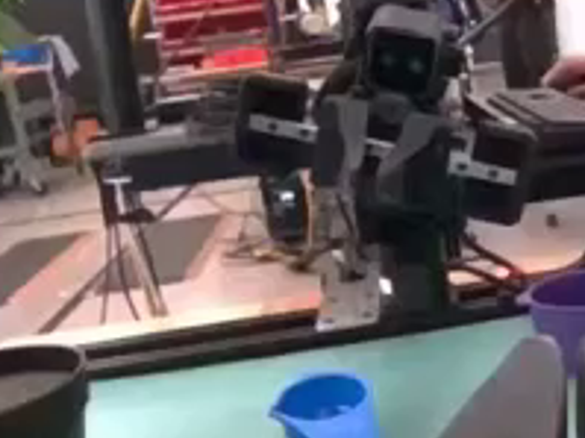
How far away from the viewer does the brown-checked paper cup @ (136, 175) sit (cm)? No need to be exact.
I don't see any brown-checked paper cup in this image.
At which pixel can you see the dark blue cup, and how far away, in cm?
(330, 421), 56 centimetres
